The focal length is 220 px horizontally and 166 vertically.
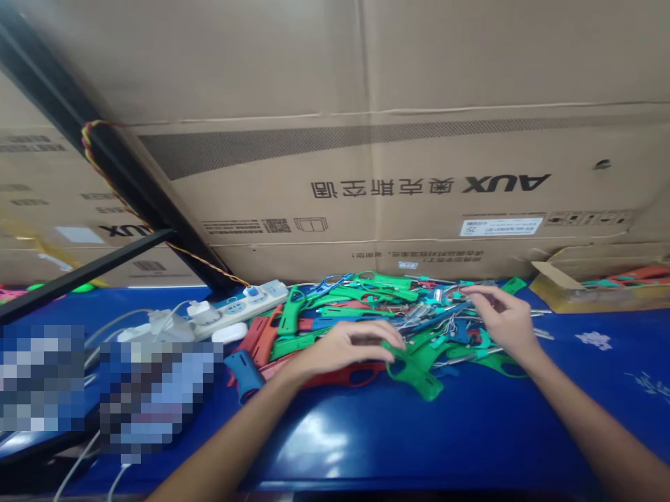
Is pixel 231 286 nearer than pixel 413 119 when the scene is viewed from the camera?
No

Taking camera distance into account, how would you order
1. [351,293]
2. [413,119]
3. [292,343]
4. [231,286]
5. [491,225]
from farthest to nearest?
1. [231,286]
2. [351,293]
3. [292,343]
4. [491,225]
5. [413,119]

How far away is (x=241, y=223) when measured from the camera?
1.552 ft

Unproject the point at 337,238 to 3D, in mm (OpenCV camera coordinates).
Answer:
(10, -34, 465)

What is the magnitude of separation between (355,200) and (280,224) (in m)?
0.159

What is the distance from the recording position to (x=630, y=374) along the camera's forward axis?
0.276 metres

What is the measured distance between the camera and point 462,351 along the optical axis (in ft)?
1.172

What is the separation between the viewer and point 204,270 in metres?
0.570

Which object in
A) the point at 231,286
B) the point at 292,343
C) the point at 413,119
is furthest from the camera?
the point at 231,286

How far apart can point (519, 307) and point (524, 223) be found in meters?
0.228

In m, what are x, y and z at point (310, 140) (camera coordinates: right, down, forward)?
(-0.031, -0.210, 0.334)

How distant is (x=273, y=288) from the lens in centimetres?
55.7

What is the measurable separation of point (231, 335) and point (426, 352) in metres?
0.367

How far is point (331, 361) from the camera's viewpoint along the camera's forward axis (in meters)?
0.288

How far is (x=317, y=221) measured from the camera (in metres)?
0.440

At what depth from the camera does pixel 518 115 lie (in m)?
0.252

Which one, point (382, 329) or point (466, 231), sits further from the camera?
point (466, 231)

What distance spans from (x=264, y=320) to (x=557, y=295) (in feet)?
1.962

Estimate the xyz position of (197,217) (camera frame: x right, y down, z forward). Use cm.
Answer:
(-25.1, -8.3, 48.2)

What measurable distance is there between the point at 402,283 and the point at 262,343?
310mm

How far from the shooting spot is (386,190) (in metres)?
0.365

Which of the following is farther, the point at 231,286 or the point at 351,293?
the point at 231,286

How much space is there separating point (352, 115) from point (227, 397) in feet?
1.860
